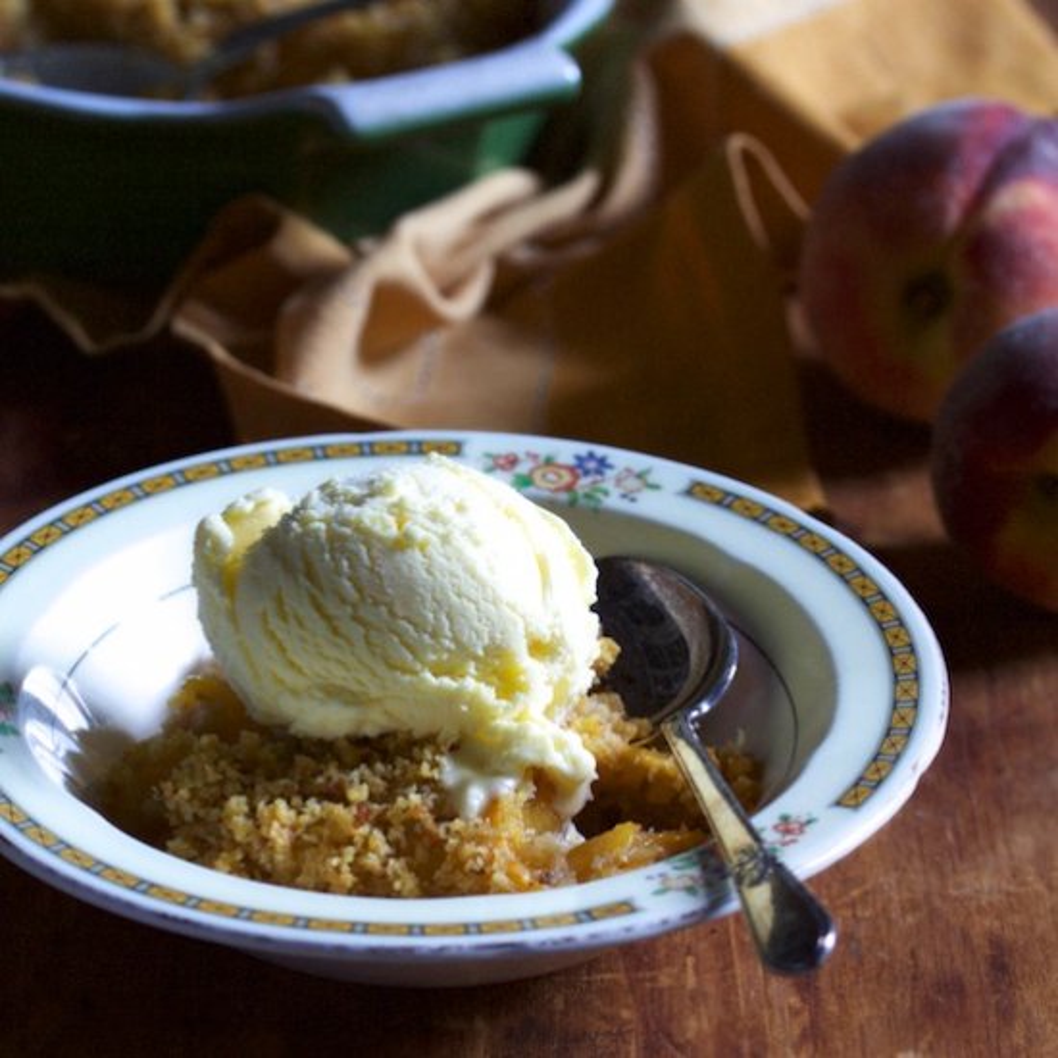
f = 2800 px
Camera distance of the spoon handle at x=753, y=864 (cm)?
49.3 cm.
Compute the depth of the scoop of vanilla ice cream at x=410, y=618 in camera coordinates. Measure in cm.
54.8 cm.
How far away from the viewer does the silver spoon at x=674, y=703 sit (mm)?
576 mm.
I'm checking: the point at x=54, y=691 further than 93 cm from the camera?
No.
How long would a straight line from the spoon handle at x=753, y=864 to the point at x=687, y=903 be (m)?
0.015 m.
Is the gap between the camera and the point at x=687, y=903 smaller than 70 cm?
Yes.
